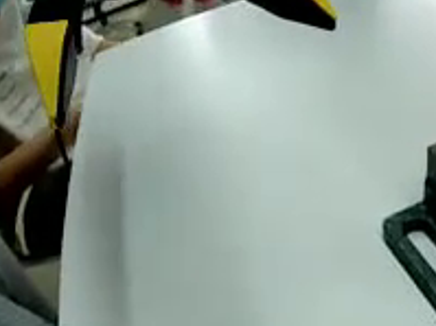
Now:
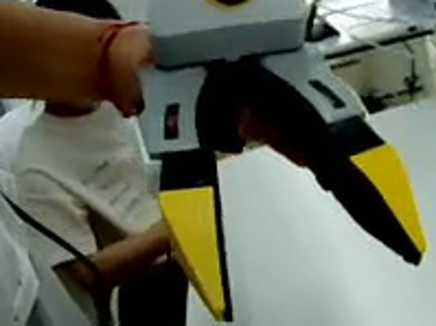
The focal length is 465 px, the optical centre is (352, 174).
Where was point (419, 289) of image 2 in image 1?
[309, 122]
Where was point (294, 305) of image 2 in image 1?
[179, 149]
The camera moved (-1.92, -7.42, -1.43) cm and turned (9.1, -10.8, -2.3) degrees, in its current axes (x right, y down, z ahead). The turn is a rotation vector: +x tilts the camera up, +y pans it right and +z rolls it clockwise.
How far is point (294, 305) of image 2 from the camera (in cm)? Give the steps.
Same point in image 1: (179, 149)
Lens distortion: too large to triangulate
Estimated depth: about 36.3 cm
